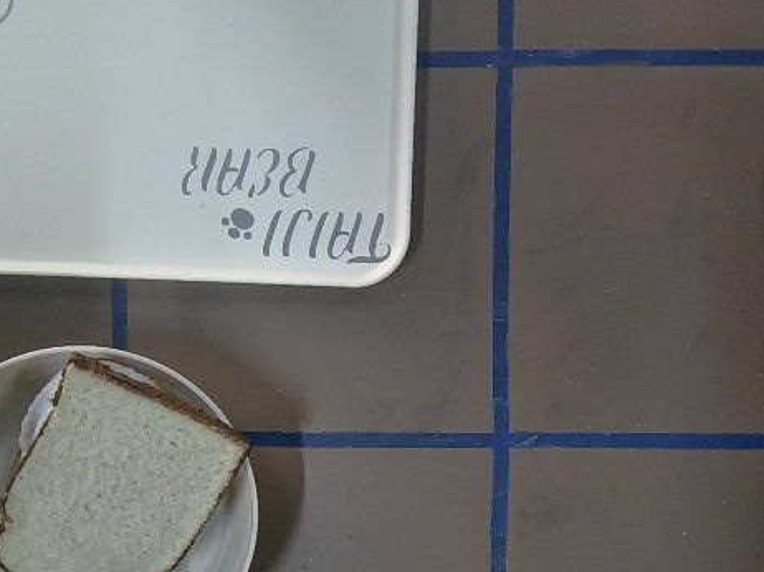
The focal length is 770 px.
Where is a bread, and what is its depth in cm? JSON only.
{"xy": [126, 470], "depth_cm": 44.7}
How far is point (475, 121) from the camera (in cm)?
48.1
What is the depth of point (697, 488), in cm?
49.2
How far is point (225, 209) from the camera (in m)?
0.484
